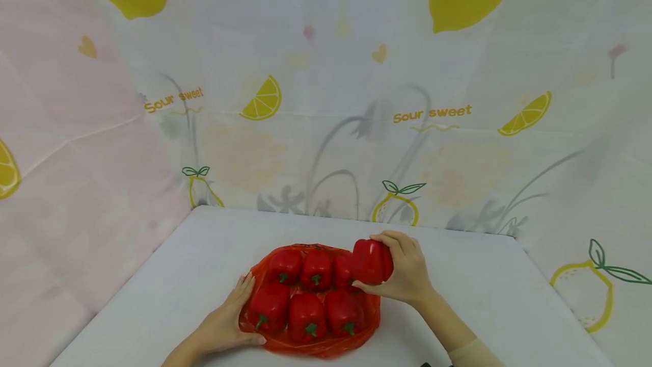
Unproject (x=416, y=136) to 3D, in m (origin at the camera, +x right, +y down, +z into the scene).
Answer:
(0.197, -0.122, 0.563)

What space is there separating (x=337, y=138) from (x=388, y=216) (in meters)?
0.304

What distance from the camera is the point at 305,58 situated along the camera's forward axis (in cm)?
47.5

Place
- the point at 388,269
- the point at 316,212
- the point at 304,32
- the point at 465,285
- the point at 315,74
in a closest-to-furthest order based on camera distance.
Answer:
the point at 388,269, the point at 304,32, the point at 315,74, the point at 465,285, the point at 316,212

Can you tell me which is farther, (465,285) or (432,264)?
(432,264)

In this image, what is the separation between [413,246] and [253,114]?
17.94 inches

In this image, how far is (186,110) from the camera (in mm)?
591

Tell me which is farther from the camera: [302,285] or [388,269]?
[302,285]

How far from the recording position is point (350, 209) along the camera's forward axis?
0.711 m

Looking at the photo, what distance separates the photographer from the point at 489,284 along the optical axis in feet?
1.823

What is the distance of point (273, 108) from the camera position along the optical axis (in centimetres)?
54.7

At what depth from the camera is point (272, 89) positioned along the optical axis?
518mm

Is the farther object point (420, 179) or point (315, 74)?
point (420, 179)

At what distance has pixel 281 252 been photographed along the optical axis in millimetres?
537

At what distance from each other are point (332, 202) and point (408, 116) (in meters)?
0.326

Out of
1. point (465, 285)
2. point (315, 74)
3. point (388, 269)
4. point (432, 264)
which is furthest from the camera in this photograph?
point (432, 264)

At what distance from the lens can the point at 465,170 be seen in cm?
60.3

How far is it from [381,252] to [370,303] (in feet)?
0.502

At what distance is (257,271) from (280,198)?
242mm

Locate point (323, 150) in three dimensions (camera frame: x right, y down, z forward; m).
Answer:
(-0.023, -0.092, 0.605)

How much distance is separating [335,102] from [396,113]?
141 mm

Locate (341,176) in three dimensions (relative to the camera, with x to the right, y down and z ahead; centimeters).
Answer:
(2.6, -2.0, 65.1)

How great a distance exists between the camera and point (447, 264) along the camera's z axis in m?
0.618
